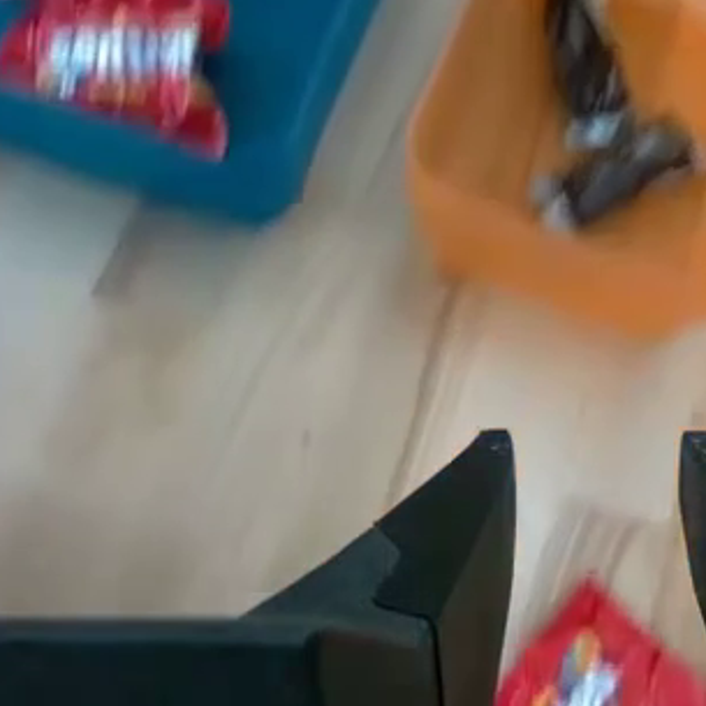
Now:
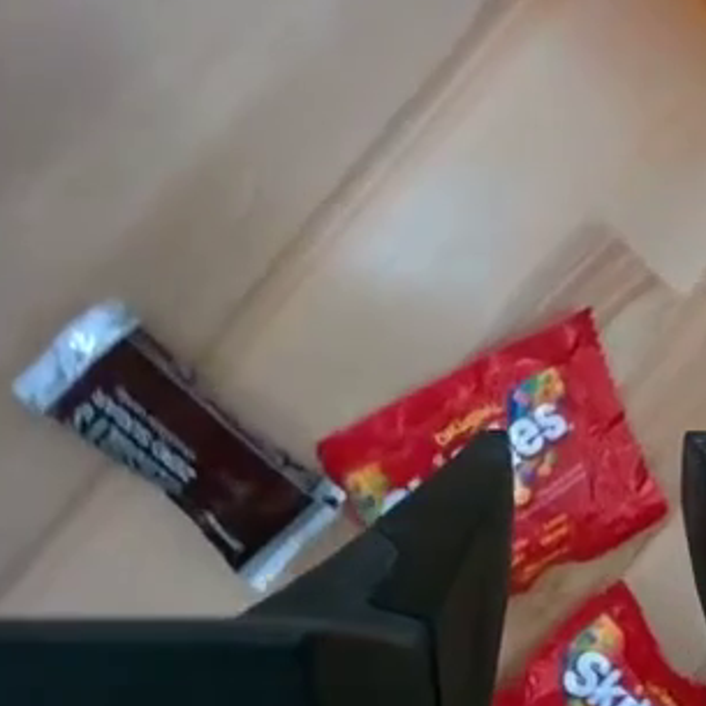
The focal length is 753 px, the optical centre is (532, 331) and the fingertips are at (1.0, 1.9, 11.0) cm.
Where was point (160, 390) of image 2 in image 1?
out of view
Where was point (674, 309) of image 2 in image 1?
[662, 538]
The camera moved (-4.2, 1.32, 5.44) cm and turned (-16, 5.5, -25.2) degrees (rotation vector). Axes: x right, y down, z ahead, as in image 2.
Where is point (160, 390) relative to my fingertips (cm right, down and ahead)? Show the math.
Same point in image 1: out of view, so can't triangulate
Estimated depth ≈ 17.6 cm
Right of the camera = (x - centre x) · depth / focal length = (160 - 532) · 17.6 / 753 = -8.7 cm
Down from the camera = (y - centre y) · depth / focal length = (390 - 331) · 17.6 / 753 = 1.4 cm
From the fingertips = (right, down, depth) - fingertips = (-8.7, 1.4, 17.6) - (1.0, 1.9, 11.0) = (-9.7, -0.5, 6.6) cm
Between the fingers? no
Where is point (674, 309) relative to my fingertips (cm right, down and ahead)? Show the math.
Same point in image 1: (662, 538)
Lens distortion: small
Corrected for the turn = (662, 538) rotated by (16, -5.5, 25.2) degrees = (536, 346)
Parallax in x = 536 - 674 = -138 px
Pixels from centre = 536 - 532 = 4 px
Depth = (focal length · move right - pixels from centre · move ahead) / parallax = (753 · (-4.2) - 4 · 5.44) / (-138) = (-3162.6 - 21.76) / (-138) = -3184.36 / (-138) = 23.1 cm
Right of the camera = (x - centre x) · depth / focal length = (674 - 532) · 23.1 / 753 = 4.4 cm
Down from the camera = (y - centre y) · depth / focal length = (309 - 331) · 23.1 / 753 = -0.7 cm
From the fingertips = (right, down, depth) - fingertips = (4.4, -0.7, 23.1) - (1.0, 1.9, 11.0) = (3.4, -2.6, 12.1) cm
Between the fingers? no
